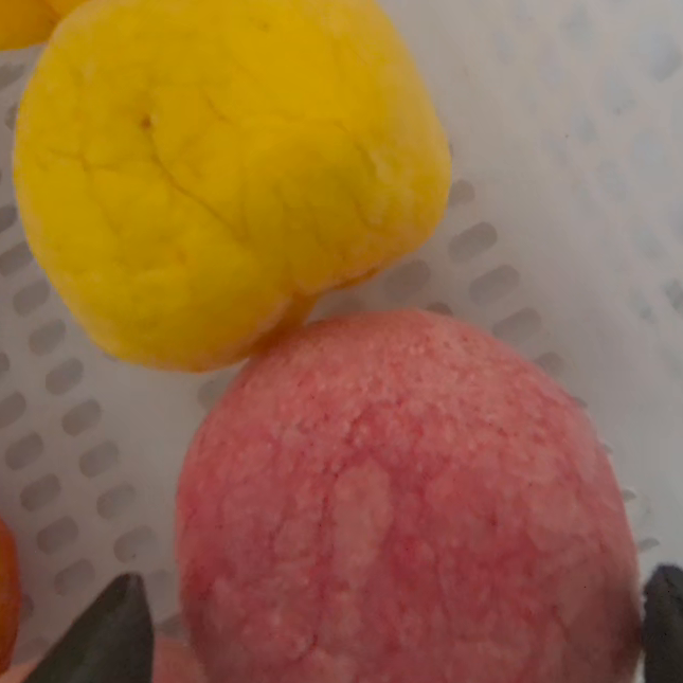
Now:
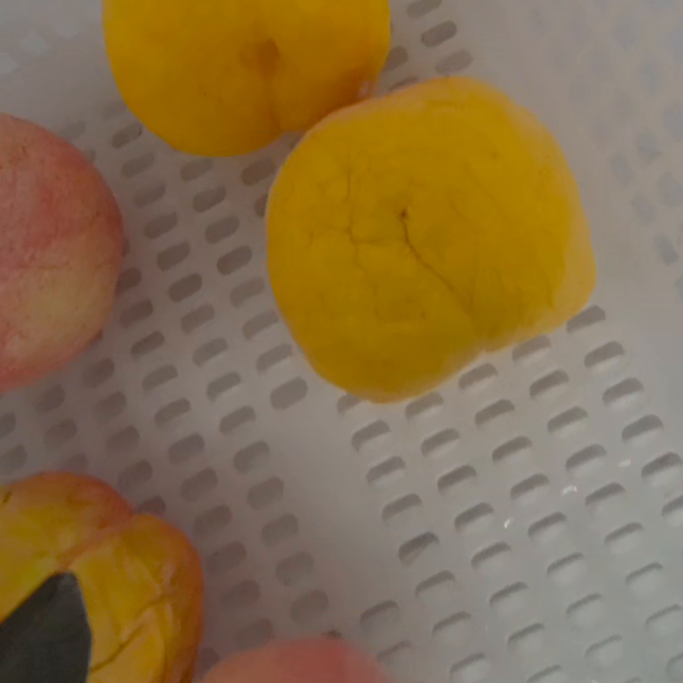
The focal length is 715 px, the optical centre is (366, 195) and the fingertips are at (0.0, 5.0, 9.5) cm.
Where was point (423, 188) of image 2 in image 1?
[169, 84]
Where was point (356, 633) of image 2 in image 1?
[189, 627]
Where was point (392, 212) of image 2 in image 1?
[131, 121]
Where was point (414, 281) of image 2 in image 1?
[167, 211]
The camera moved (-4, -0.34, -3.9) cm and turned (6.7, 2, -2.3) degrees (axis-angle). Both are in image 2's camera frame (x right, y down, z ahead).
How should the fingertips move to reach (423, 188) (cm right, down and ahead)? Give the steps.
Match in image 1: (169, 84)
Lens distortion: small
Corrected for the turn = (169, 84) rotated by (-6.7, -2, 2.3) degrees = (147, 160)
Shift in x = 147 - 423 = -276 px
Pixels from centre = 147 - 366 = -219 px
Depth = (focal length * move right - pixels from centre * move ahead) / shift = (715 * (-4) - (-219) * (-3.9)) / (-276) = (-2860 - 854.1) / (-276) = -3714.1 / (-276) = 13.5 cm
Right of the camera = (x - centre x) * depth / focal length = (423 - 366) * 13.5 / 715 = 1.1 cm
Down from the camera = (y - centre y) * depth / focal length = (188 - 195) * 13.5 / 715 = -0.1 cm
Offset = (right, down, depth) - fingertips = (1.1, -0.1, 13.5) - (0.0, 5.0, 9.5) = (1.1, -5.1, 4.0) cm
Between the fingers? no
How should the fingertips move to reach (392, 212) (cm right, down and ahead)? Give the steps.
Match in image 1: (131, 121)
Lens distortion: small
Corrected for the turn = (131, 121) rotated by (-6.7, -2, 2.3) degrees = (106, 195)
Shift in x = 106 - 392 = -286 px
Pixels from centre = 106 - 366 = -260 px
Depth = (focal length * move right - pixels from centre * move ahead) / shift = (715 * (-4) - (-260) * (-3.9)) / (-286) = (-2860 - 1014) / (-286) = -3874 / (-286) = 13.5 cm
Right of the camera = (x - centre x) * depth / focal length = (392 - 366) * 13.5 / 715 = 0.5 cm
Down from the camera = (y - centre y) * depth / focal length = (212 - 195) * 13.5 / 715 = 0.3 cm
Offset = (right, down, depth) - fingertips = (0.5, 0.3, 13.5) - (0.0, 5.0, 9.5) = (0.5, -4.7, 4.0) cm
Between the fingers? no
